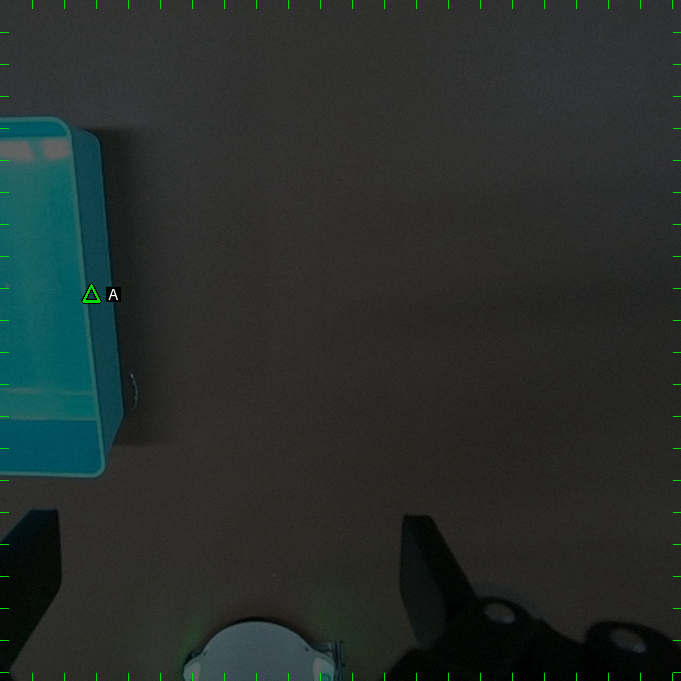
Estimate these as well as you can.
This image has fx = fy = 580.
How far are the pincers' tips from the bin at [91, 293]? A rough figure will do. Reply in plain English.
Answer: The Euclidean distance from the gripper fingertips to the bin at [91, 293] is 42 centimetres.
